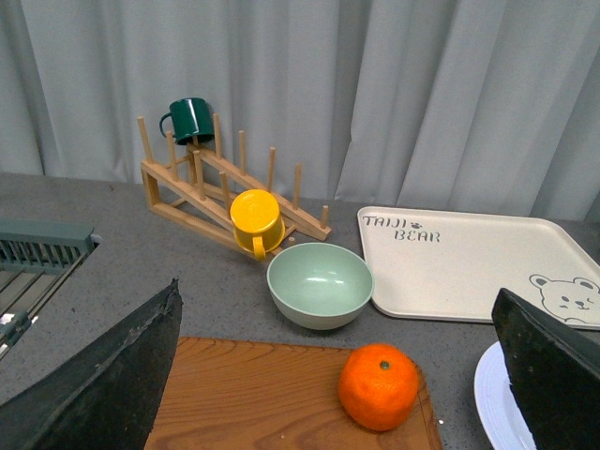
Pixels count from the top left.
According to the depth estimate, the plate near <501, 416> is 0.362 meters from the camera.
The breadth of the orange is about 0.068 meters.
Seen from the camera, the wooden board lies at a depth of 0.381 meters.
